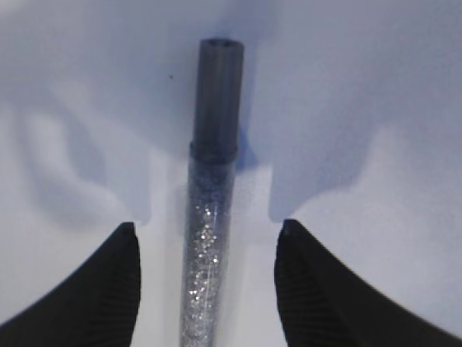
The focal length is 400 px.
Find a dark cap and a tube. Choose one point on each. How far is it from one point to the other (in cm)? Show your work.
Dark cap: pixel (216, 98), depth ~ 10.9 cm
Tube: pixel (209, 279), depth ~ 13.7 cm
Gap across the image ~ 5.8 cm
Depth gap = 13.7 - 10.9 = 2.8 cm
Straight-line distance = sqrt(gap across the image**2 + depth gap**2) = sqrt(5.8**2 + 2.8**2) = 6.4 cm
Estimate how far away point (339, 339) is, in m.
0.07
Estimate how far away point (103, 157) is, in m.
0.13
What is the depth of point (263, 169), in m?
0.13
